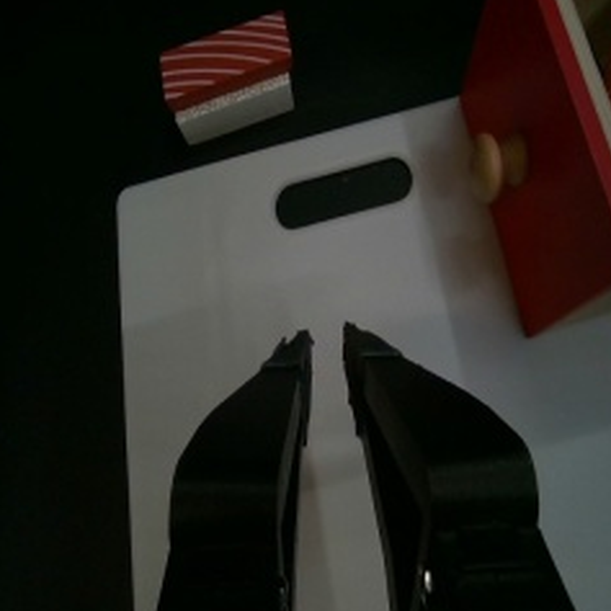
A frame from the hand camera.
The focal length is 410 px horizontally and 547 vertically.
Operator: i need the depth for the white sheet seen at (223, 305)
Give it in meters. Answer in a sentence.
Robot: The white sheet seen at (223, 305) appears at a camera distance of 0.232 m.
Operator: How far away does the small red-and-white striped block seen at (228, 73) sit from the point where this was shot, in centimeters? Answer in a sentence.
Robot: From the lens, the small red-and-white striped block seen at (228, 73) is about 23.1 cm away.
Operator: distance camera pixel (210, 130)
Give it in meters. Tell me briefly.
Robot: Measured from the camera, pixel (210, 130) is 0.253 m away.
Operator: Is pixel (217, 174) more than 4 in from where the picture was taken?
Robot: Yes.
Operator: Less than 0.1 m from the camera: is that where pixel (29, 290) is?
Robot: No.
